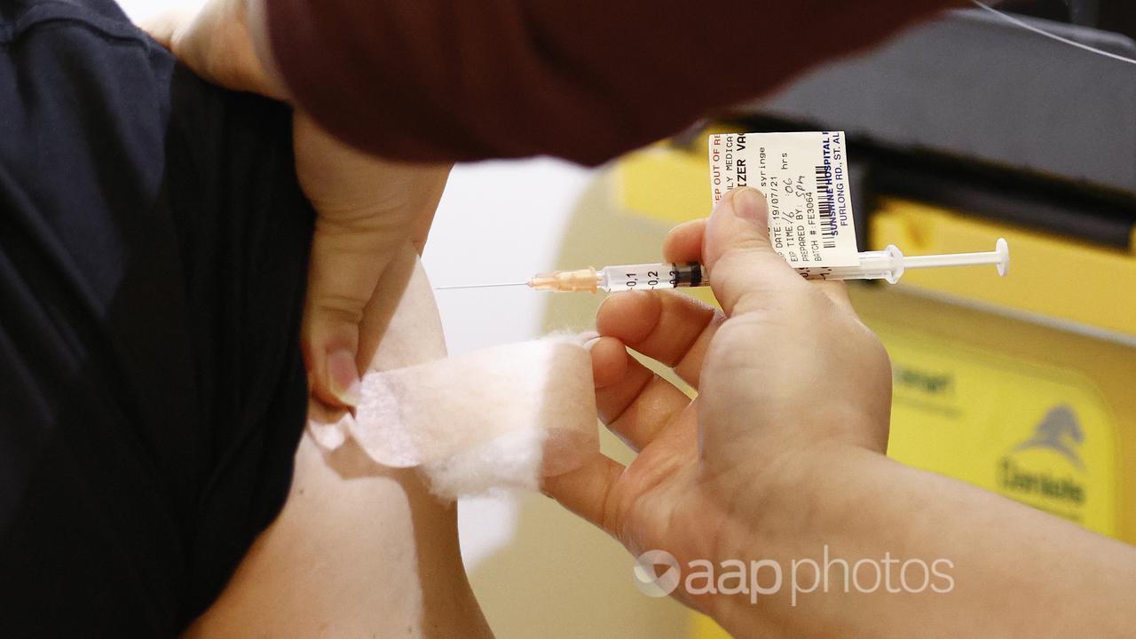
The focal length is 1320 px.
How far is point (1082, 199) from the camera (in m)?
0.43
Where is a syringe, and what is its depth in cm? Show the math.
Pixel: (698, 274)
Opposite edges: (438, 287), (1006, 261)
Span in pixels = √((1006 - 438)² + (287 - 261)²) = 569 px
Actual span ≈ 15.3 cm
Depth = focal length · actual span / span in pixels = 1320 · 15.3 / 569 = 35.5 cm
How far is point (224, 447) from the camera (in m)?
0.30
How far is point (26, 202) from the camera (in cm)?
27.5
